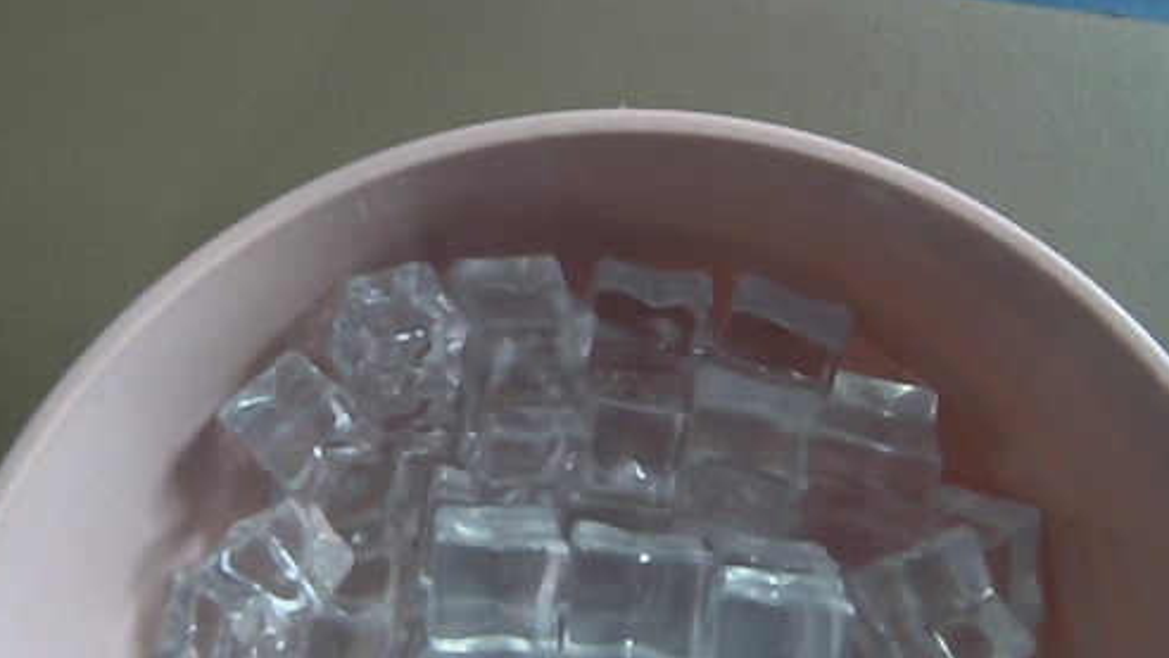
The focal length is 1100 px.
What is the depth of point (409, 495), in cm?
20.2
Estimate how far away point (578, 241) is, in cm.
20.3
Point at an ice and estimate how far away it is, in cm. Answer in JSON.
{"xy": [939, 635], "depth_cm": 19.4}
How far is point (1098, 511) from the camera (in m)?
0.185
